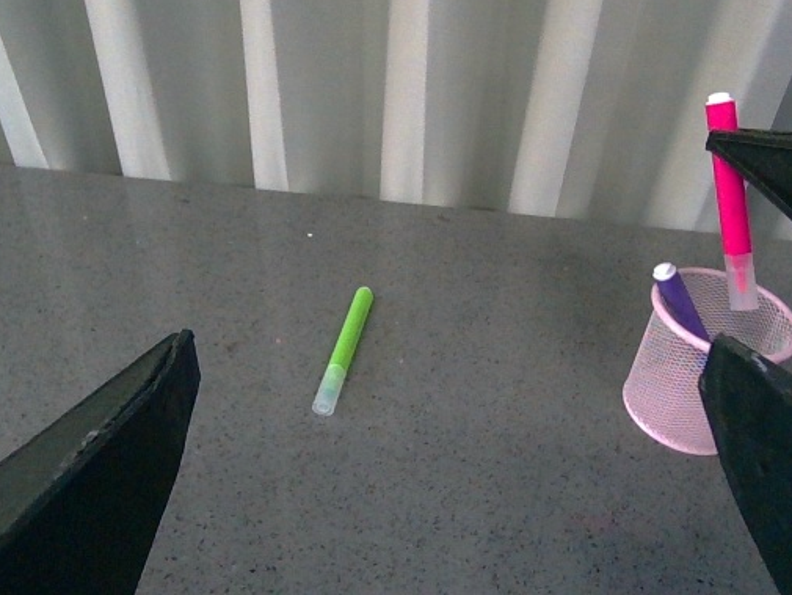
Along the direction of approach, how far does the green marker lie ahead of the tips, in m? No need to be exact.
0.25

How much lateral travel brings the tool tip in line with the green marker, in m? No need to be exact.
left 0.05

